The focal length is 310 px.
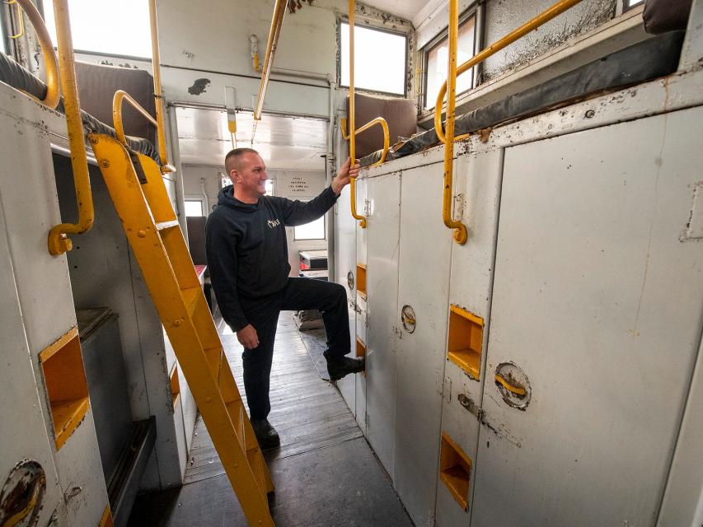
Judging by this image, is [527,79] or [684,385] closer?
[684,385]

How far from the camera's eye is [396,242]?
6.66 feet

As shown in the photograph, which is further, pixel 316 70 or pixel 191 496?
pixel 316 70

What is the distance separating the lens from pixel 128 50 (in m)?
2.92

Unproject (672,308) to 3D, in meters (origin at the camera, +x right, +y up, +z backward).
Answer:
(0.78, -0.11, -0.73)

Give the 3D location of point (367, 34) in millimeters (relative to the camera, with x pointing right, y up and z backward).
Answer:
(193, 2690, -3658)

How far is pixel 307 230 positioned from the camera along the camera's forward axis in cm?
818

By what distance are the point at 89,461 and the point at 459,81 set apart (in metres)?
4.12

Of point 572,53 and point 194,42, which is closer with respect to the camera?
point 572,53

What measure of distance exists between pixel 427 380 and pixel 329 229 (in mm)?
2392

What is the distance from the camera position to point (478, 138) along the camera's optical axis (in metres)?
1.30

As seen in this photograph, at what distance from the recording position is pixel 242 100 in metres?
3.13

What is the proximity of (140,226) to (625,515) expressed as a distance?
1.90 metres

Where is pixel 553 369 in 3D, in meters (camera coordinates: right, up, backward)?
(0.70, -0.36, -1.04)

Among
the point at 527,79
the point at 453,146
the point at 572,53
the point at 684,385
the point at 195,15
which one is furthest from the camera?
the point at 195,15

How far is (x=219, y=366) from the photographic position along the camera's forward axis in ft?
5.94

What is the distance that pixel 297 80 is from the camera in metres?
3.30

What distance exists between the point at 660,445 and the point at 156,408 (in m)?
2.77

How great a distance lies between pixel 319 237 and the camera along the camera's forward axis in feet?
27.2

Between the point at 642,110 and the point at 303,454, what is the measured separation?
3003 mm

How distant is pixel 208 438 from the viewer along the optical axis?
2.90 meters

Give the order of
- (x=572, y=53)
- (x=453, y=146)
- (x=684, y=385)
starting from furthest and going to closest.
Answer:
(x=572, y=53) > (x=453, y=146) > (x=684, y=385)

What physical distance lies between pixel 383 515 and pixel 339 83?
397 centimetres
